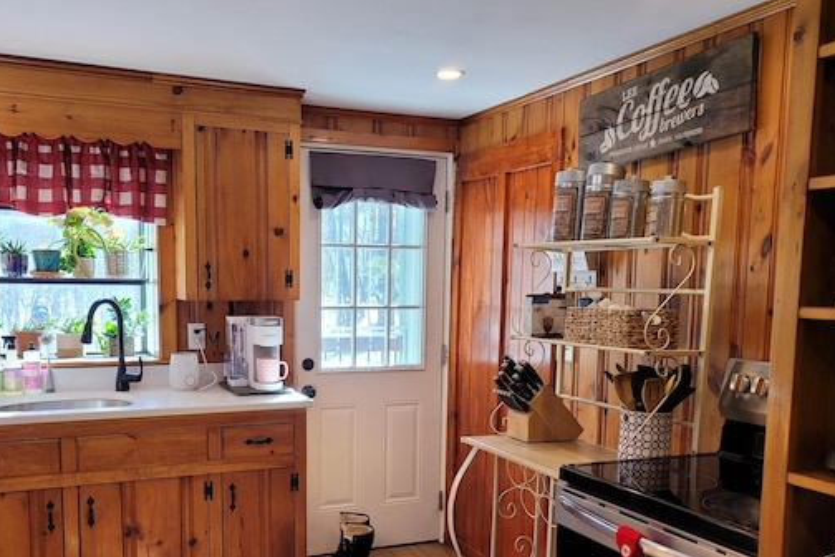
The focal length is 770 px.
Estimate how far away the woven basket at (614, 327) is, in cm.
238.3
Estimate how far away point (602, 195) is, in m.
2.45
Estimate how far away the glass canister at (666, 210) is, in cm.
227.9
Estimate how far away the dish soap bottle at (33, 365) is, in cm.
315.8
